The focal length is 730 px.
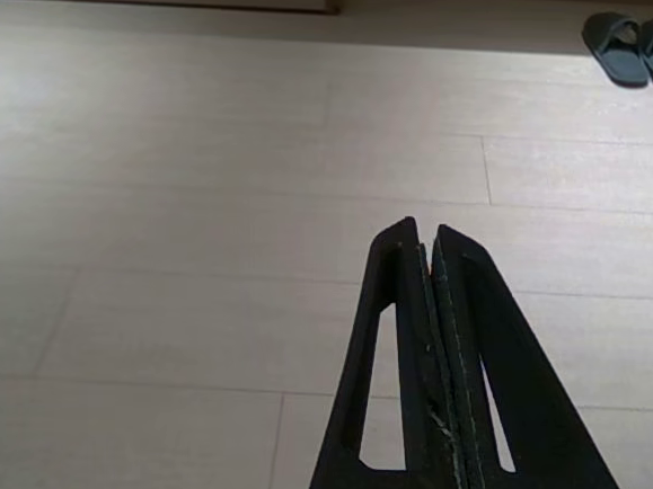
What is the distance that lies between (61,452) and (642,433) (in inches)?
27.03

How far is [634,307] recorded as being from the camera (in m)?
1.007

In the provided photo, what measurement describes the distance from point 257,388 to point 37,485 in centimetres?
26.6

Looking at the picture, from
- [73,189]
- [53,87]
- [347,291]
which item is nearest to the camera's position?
[347,291]

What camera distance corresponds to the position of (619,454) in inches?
32.92

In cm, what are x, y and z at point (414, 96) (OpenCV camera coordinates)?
(17.2, -28.6, 140.8)

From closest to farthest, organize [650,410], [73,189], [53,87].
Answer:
[650,410]
[73,189]
[53,87]

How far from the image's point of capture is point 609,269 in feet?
3.483

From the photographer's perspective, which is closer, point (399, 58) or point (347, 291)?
point (347, 291)

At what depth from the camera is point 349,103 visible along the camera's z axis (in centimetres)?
139.2

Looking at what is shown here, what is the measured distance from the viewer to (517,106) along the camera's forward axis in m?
1.385

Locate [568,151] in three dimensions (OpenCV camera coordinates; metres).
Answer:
(0.433, -0.166, 1.280)

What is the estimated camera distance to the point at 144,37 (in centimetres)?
156.7

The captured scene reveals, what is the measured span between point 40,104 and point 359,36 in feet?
2.157

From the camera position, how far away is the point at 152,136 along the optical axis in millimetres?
1304

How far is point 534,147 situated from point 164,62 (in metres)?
0.745

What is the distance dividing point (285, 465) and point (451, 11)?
120.5 cm

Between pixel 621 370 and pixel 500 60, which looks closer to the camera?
pixel 621 370

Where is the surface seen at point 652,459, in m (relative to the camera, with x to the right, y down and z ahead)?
(0.387, 0.254, 0.831)

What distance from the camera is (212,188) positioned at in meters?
1.197

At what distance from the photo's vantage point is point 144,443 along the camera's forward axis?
84.9cm

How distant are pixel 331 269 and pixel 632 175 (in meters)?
0.569

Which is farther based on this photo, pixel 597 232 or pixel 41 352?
pixel 597 232
